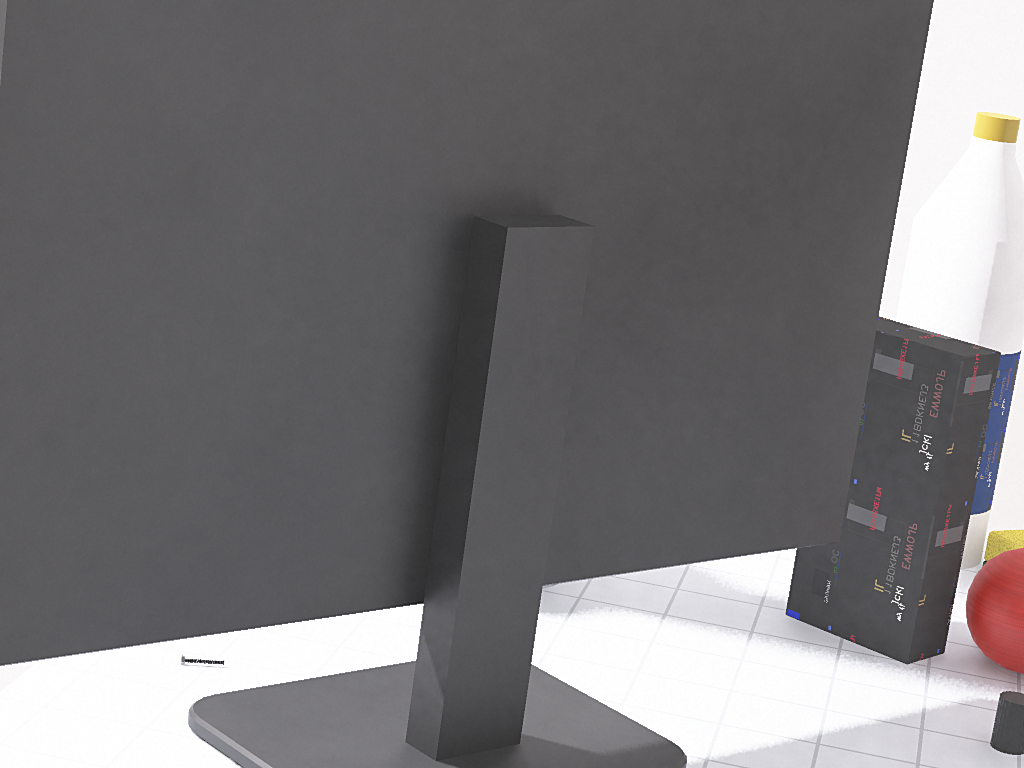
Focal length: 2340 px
**Is the point at (517, 666) more in the foreground than the box located at (903, 498)? Answer yes or no.**
yes

**What distance separates the cap located at (1009, 724) from the camera?**
about 1.30 m

**Compute the norm of the vector from the box located at (903, 498) to the cap located at (1009, 724).**
about 0.17 m

**How far from the camera would you say the point at (816, 113) is?**
about 1.25 m

**When you look at this picture and think about how far things are from the camera, which would you say is nearer, the point at (611, 558) or the point at (596, 611)?**
the point at (611, 558)

**Report the depth value at the point at (869, 740).**
about 1.29 m

